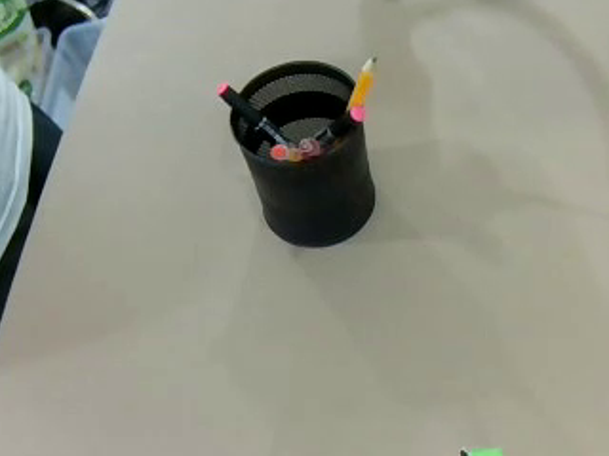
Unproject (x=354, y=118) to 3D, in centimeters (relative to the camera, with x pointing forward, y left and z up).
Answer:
(40.0, -3.0, 6.4)

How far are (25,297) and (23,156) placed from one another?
25.4cm

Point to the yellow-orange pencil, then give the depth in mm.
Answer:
(364, 84), 394 mm

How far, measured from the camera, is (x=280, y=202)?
0.451 metres

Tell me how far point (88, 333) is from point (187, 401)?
0.096 meters

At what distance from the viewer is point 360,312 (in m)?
0.452

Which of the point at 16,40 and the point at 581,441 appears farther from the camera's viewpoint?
the point at 16,40

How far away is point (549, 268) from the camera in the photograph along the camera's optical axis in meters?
0.447

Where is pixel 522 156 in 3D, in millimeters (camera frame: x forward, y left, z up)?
(495, -162, 55)

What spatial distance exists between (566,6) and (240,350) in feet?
1.351

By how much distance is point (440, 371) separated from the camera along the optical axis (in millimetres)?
423

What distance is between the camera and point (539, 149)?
49.6 cm

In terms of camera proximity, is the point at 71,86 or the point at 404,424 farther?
the point at 71,86

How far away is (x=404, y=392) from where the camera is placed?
1.378 feet

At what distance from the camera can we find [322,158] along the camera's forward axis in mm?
407

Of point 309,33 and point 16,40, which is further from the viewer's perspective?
point 16,40

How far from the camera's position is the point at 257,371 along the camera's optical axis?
1.450ft

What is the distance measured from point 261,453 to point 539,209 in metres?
0.253
